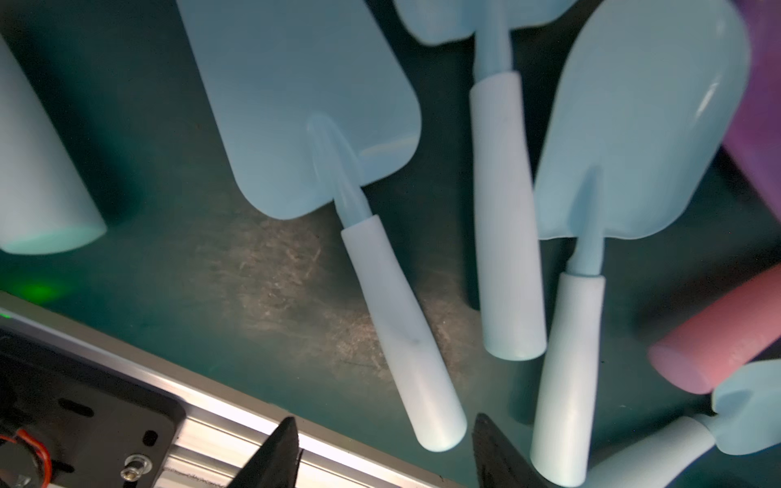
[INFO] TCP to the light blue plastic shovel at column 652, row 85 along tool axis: 5.4 centimeters.
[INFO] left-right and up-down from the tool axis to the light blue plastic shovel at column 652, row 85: Right 9.8 centimeters; up 9.5 centimeters.
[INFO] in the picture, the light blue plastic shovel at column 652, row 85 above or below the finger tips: Above.
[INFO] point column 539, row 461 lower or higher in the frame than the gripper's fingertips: Lower.
